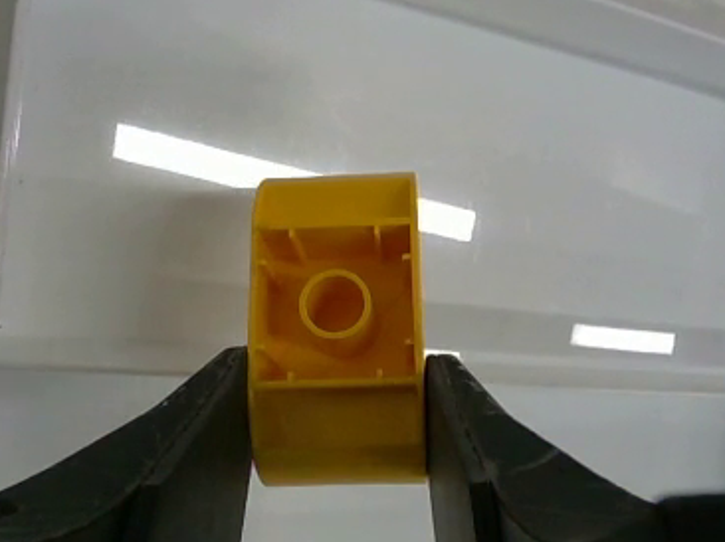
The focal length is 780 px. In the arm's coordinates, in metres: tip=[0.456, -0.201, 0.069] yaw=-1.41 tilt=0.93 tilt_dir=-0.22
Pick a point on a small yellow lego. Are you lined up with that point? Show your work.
Small yellow lego: at (335, 273)
Spot straight below the gripper: (351, 368)
Error right in the picture ≈ -0.005 m
Error up in the picture ≈ 0.019 m
Picture right, in the arm's axes = (cos(yaw), sin(yaw)) = (cos(-1.41), sin(-1.41)) = (0.160, -0.987)
Picture up, in the arm's axes = (-sin(yaw), cos(yaw)) = (0.987, 0.160)
Move = error right × picture right + error up × picture up = -0.005 × (0.160, -0.987) + 0.019 × (0.987, 0.160) = (0.018, 0.008) m
Target = tip + move = (0.456, -0.201) + (0.018, 0.008) = (0.474, -0.193) m
Distance to move = √(0.018² + 0.008²) = 0.01970 m
Lined up (within 0.02 m)? 0.01970 < 0.02, so yes
